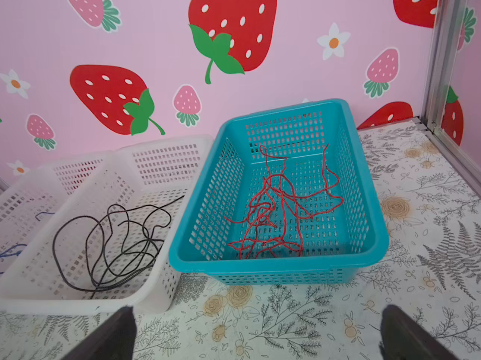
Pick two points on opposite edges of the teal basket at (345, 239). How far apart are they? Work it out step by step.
Physical size ≈ 26.3 cm
Opposite edges: (180, 221), (372, 183)
Apparent size = sqrt((372 - 180)^2 + (221 - 183)^2) = 196 px
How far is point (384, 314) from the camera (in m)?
0.092
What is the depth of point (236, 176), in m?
0.518
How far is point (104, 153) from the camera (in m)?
0.604
